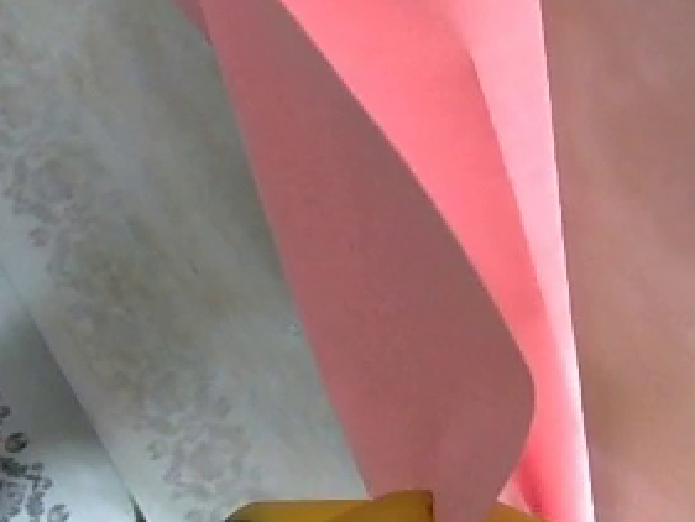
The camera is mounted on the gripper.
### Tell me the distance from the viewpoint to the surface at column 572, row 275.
Around 14cm.

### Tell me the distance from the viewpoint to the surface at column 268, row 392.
Around 30cm.

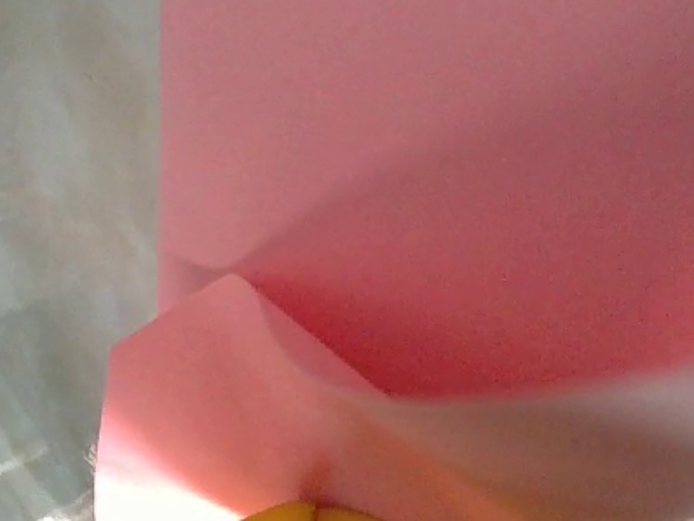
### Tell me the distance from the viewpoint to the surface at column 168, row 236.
Around 10cm.

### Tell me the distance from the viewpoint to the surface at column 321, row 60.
Around 7cm.

